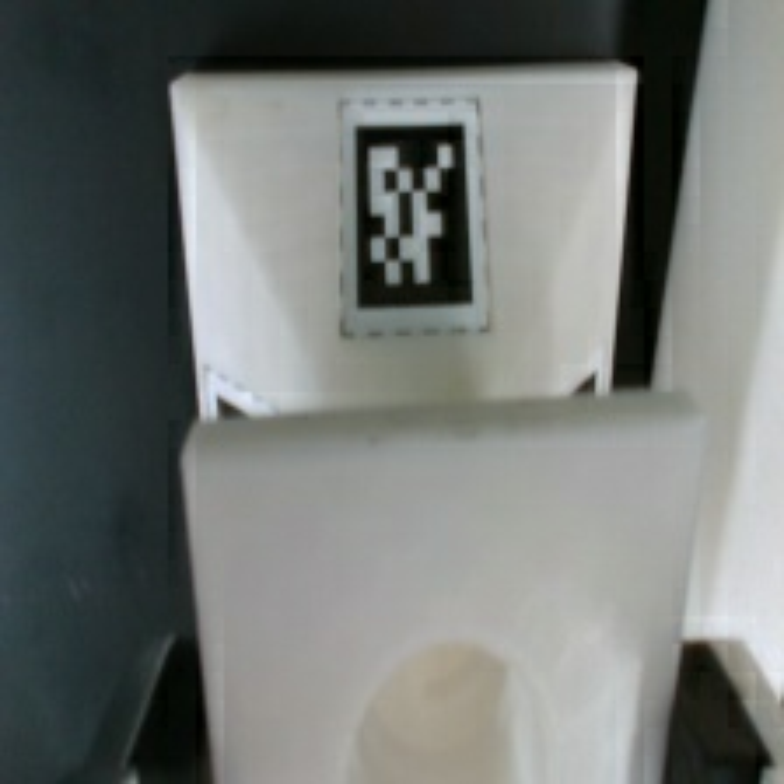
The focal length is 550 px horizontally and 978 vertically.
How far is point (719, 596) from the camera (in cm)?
10.4
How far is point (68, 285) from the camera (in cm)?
11.3
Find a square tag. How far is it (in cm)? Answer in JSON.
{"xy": [414, 250], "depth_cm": 10.6}
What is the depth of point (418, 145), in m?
0.106
